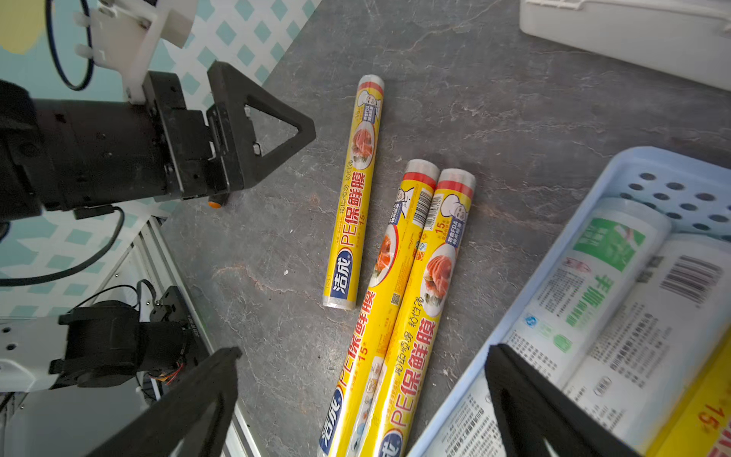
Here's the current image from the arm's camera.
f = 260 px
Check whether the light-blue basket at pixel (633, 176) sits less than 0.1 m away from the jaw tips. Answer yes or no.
no

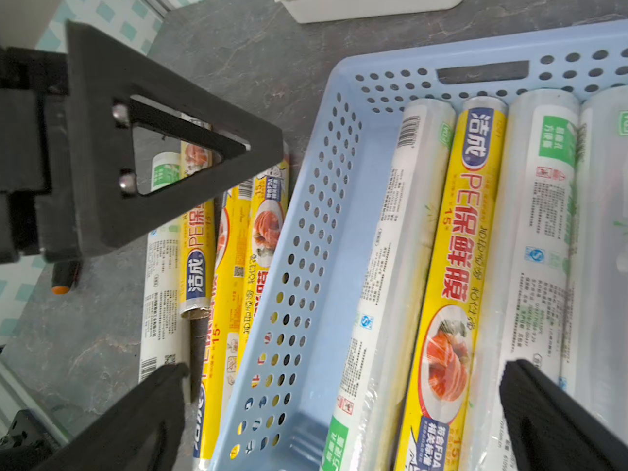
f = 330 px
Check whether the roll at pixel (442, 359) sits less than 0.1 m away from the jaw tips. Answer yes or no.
no

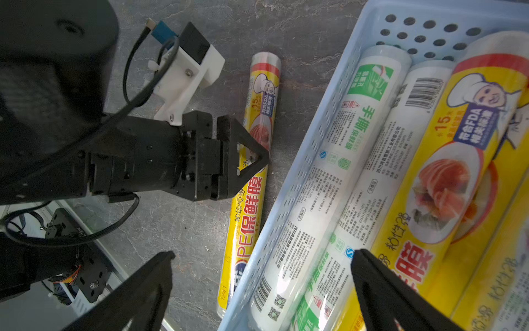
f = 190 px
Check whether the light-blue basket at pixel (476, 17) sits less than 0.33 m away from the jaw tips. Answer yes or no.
yes

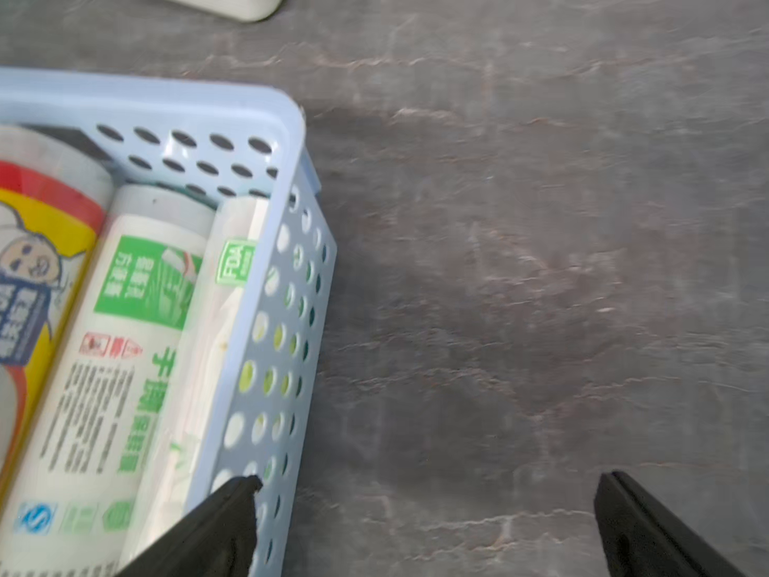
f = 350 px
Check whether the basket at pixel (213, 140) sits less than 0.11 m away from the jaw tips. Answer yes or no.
no

